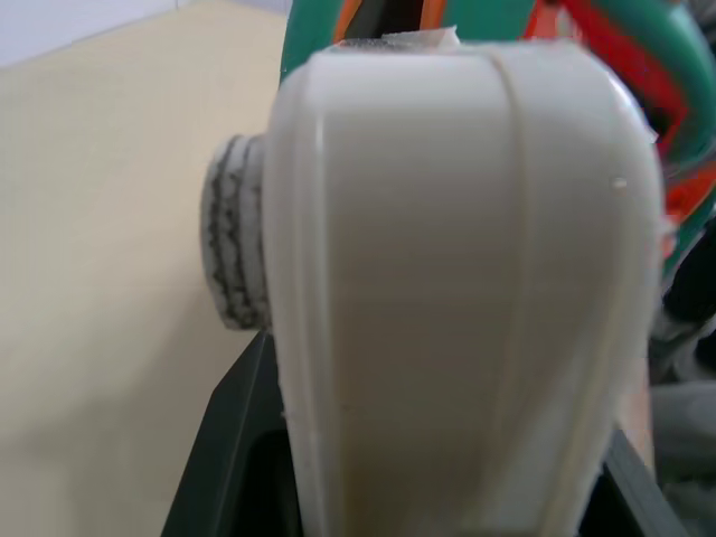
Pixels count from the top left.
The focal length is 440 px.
1. If I drew a straight line from the spot at 509,68 to the spot at 463,137, how long would it be? Use centimeters.
1.3
2. Please report the distance between the lens and the spot at 571,431. Use centimeters.
6.4
3. Estimate the distance from the camera to the spot at 267,402. Use centimeters.
6.6
4. If I drew a straight line from the spot at 267,402 to the spot at 571,431, how long would it be? Use centimeters.
4.5
5. How far is the spot at 361,267 located from the spot at 386,309? Use centimeters.
0.7
